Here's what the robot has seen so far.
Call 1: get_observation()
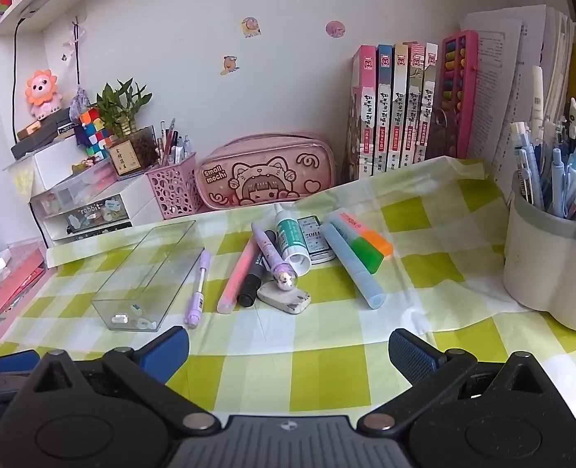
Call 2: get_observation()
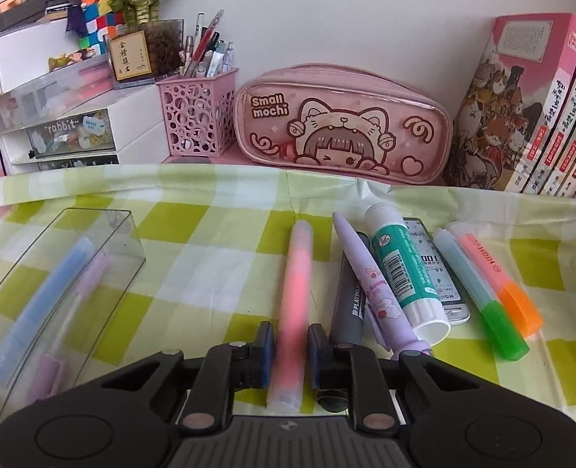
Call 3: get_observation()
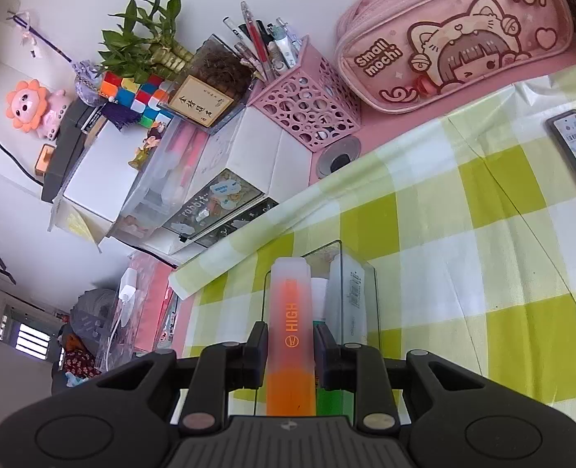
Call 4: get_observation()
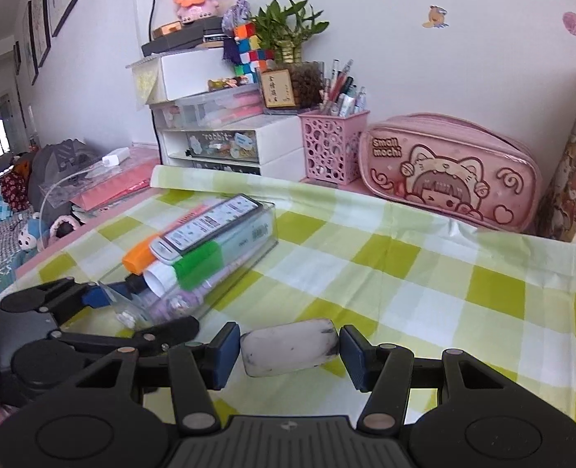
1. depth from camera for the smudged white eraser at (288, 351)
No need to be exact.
roughly 5 in
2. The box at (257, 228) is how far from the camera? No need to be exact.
roughly 11 in
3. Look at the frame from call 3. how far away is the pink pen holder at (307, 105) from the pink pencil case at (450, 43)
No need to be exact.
roughly 6 in
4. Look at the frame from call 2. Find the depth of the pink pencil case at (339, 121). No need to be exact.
roughly 11 in
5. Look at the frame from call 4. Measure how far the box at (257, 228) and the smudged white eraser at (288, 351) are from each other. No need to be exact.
roughly 6 in
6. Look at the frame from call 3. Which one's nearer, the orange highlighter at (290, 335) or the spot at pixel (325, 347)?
the spot at pixel (325, 347)
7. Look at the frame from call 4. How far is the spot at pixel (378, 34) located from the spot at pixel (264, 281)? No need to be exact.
roughly 14 in
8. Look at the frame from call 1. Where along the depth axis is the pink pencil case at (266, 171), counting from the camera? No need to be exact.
roughly 19 in
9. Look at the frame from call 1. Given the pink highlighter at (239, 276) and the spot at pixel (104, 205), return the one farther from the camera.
the spot at pixel (104, 205)
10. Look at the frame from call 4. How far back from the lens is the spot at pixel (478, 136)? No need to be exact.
roughly 11 in
